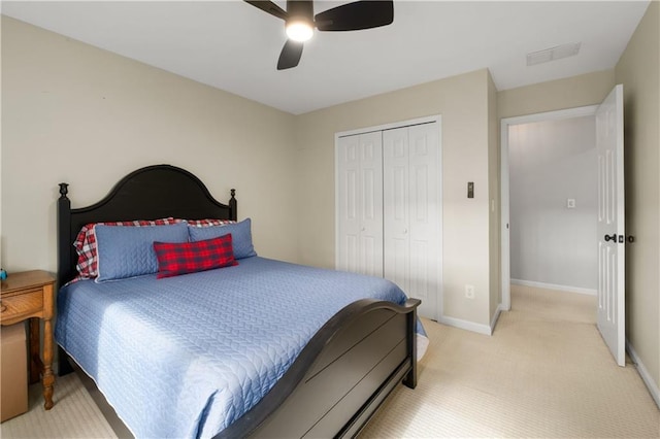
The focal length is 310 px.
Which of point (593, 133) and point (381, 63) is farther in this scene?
point (593, 133)

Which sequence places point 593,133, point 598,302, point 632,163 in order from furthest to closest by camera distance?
point 593,133, point 598,302, point 632,163

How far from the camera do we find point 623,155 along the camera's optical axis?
222cm

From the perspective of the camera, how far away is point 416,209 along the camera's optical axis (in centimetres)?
327

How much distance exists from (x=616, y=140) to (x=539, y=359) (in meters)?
1.74

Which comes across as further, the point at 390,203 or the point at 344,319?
the point at 390,203

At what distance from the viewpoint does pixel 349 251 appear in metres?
3.82

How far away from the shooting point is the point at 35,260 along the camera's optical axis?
6.95 ft

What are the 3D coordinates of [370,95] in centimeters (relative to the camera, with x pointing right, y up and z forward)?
(46, 142, 350)

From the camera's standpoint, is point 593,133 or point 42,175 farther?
point 593,133

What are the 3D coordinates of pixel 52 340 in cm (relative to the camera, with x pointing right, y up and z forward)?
(-170, -74, 187)

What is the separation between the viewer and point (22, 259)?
81.2 inches

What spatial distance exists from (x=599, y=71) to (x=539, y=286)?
279 centimetres

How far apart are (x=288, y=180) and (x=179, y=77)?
1712mm

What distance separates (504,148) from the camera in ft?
11.1

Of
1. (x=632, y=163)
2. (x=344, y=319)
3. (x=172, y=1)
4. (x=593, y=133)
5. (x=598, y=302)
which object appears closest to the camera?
(x=344, y=319)

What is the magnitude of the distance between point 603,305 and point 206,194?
148 inches

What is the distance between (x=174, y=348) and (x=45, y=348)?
1337 millimetres

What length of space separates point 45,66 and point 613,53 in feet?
14.2

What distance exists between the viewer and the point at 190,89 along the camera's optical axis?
299 cm

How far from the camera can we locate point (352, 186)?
375 cm

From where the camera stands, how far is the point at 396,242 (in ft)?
11.2

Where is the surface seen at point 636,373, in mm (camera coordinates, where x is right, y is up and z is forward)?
(2125, -1068, 2127)
